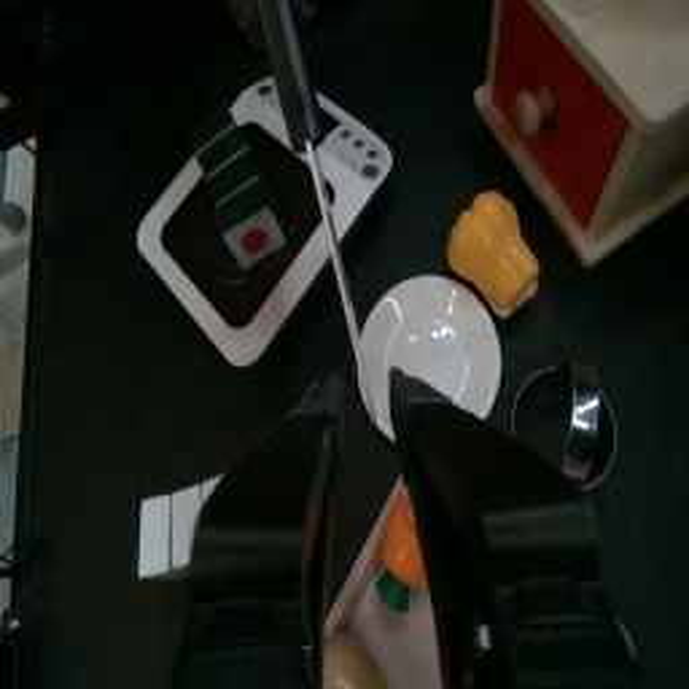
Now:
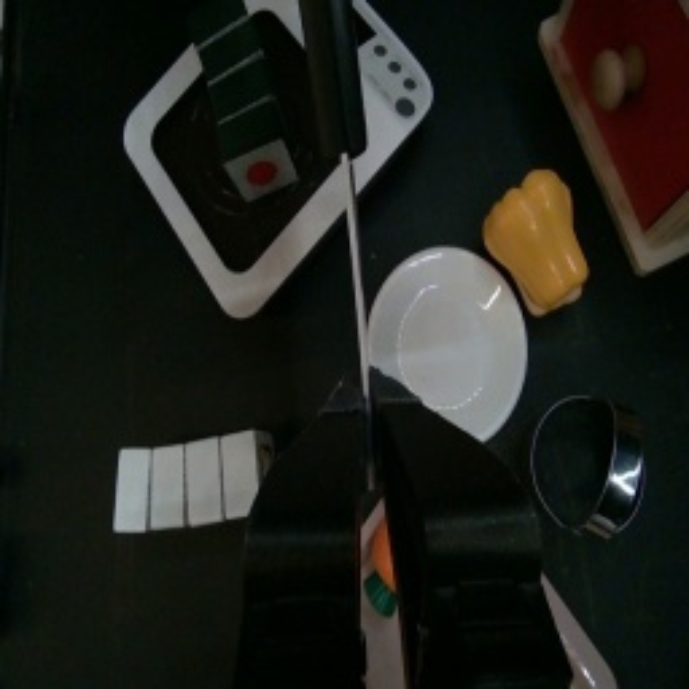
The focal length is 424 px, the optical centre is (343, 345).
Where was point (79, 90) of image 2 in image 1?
[96, 215]
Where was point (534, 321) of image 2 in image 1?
[503, 323]
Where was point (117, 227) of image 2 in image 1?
[132, 318]
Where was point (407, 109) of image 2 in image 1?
[372, 171]
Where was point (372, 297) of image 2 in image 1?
[360, 327]
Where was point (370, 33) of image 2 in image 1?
[335, 123]
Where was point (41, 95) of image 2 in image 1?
[65, 226]
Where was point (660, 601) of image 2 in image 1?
[655, 548]
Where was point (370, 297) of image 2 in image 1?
[357, 332]
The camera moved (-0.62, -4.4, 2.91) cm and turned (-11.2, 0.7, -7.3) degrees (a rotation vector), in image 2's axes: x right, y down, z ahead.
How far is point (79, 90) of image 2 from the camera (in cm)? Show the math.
Same point in image 1: (96, 215)
Lens distortion: small, but non-square pixels can throw off triangulation
Depth ≈ 36.5 cm
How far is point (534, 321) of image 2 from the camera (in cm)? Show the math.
Same point in image 1: (503, 323)
Lens distortion: small
Without the rotation = (503, 323) rotated by (11.2, -0.7, 7.3) degrees = (508, 259)
Shift in y = 259 - 321 = -62 px
Pixels from centre = 259 - 345 = -86 px
Depth = (focal length · move down - pixels from centre · move ahead) / shift = (424 · (-4.4) - (-86) · 2.91) / (-62) = (-1865.6 - (-250.26)) / (-62) = -1615.34 / (-62) = 26.1 cm
